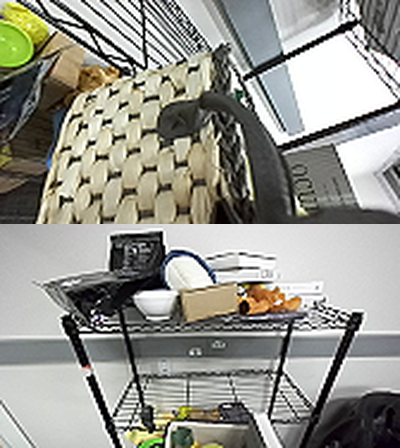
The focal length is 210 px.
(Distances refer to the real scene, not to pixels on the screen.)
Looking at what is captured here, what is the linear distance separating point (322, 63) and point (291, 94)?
0.21 metres

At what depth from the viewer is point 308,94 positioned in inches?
47.50

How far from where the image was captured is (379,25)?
0.58 meters

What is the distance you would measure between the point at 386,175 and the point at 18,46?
17.627 feet

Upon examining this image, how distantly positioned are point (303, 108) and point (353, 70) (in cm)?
34.5

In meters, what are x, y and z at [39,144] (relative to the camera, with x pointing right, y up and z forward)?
(-0.452, -0.075, 0.607)

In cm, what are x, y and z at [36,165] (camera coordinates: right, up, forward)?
(-46.7, -13.9, 61.7)

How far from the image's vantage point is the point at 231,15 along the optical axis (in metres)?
0.66

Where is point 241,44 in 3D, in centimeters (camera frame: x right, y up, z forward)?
(16.5, 27.3, 78.9)

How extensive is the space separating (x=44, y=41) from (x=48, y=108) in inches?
7.17

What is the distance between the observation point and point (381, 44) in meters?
0.61

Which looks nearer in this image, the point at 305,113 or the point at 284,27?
the point at 284,27

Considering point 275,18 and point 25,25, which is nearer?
point 25,25

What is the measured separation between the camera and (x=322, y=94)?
48.33 inches

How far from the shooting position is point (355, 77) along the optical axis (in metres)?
1.13

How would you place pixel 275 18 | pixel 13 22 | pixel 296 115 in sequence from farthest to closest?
1. pixel 296 115
2. pixel 275 18
3. pixel 13 22

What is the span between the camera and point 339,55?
3.117 ft

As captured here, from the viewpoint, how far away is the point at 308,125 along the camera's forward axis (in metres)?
1.58

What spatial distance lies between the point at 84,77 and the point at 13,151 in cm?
26.3

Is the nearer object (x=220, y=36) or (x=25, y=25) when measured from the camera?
(x=25, y=25)

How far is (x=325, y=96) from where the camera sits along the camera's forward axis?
4.118 feet

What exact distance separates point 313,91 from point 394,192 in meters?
4.12

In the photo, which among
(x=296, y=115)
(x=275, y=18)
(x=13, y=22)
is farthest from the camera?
(x=296, y=115)
